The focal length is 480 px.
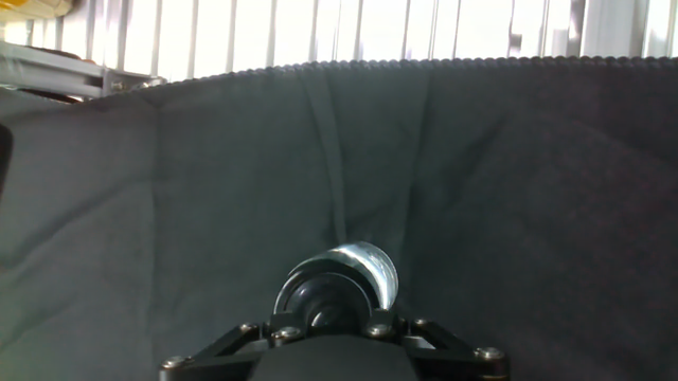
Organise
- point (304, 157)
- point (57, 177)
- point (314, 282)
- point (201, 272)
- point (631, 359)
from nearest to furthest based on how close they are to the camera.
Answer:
1. point (314, 282)
2. point (631, 359)
3. point (304, 157)
4. point (201, 272)
5. point (57, 177)

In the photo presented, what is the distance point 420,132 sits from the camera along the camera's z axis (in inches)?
14.65

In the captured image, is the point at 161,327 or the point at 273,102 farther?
the point at 161,327

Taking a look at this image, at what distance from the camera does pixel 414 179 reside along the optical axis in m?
0.374

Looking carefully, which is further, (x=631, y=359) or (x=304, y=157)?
(x=304, y=157)

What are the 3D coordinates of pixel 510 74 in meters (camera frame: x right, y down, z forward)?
(0.123, -0.082, 0.351)

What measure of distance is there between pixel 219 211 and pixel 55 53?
0.179m

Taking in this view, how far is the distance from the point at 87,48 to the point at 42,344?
0.304 meters

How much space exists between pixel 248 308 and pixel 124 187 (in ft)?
0.549

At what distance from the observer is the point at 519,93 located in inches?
13.75

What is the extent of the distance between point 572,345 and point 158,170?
372 mm

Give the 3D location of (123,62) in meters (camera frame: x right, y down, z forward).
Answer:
(-0.208, -0.117, 0.456)

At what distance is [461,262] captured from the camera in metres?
0.365

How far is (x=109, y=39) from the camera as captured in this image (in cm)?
46.1

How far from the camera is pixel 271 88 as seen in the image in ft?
1.342

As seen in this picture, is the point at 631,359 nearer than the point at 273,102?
Yes

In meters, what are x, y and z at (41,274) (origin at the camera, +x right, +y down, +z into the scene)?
(-0.306, 0.090, 0.490)

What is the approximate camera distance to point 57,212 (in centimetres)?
48.1

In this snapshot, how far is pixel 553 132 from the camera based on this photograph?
0.343 metres

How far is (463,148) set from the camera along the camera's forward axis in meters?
0.362

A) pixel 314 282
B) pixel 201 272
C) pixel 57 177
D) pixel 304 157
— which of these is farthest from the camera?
pixel 57 177

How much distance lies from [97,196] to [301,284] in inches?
12.02
